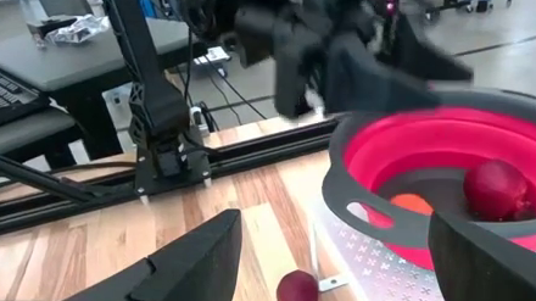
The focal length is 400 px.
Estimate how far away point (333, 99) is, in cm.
28.6
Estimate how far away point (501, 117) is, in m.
0.363
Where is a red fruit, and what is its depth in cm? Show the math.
Location: (296, 289)
Endpoints: (277, 296), (318, 296)
Span in pixels = 318 − 277 = 41 px
True span ≈ 4.5 cm
Depth = focal length × true span / span in pixels = 400 × 4.5 / 41 = 43.9 cm
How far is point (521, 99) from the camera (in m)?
0.352
